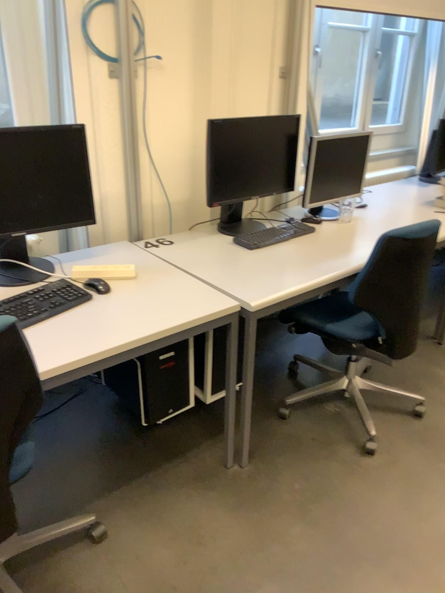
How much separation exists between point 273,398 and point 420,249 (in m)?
0.99

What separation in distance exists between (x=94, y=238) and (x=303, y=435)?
132 centimetres

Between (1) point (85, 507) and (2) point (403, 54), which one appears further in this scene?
(2) point (403, 54)

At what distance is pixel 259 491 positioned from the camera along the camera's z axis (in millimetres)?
1862

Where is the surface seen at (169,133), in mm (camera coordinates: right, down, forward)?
(-247, -756, 2275)

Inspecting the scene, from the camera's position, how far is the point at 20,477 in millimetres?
1643

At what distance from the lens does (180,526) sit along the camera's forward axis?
1718 mm

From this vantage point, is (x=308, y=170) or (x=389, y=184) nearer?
(x=308, y=170)

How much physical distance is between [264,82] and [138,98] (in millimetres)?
758

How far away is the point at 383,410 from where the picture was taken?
235 cm

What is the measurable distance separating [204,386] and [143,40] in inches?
57.8

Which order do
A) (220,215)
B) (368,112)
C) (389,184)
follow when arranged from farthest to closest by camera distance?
1. (368,112)
2. (389,184)
3. (220,215)

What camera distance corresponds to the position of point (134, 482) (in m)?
1.89

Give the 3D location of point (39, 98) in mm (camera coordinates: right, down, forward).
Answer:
(-909, -980, 2424)

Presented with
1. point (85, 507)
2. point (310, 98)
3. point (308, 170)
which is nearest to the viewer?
point (85, 507)

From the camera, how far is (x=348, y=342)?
2141mm

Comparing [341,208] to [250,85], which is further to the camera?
[341,208]

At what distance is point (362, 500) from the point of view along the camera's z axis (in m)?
1.83

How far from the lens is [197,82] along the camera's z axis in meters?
2.27

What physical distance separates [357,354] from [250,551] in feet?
3.20

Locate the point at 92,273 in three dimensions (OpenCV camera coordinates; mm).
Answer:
(-488, -88, 1844)

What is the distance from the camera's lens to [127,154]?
213 cm

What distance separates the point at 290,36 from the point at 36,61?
126cm
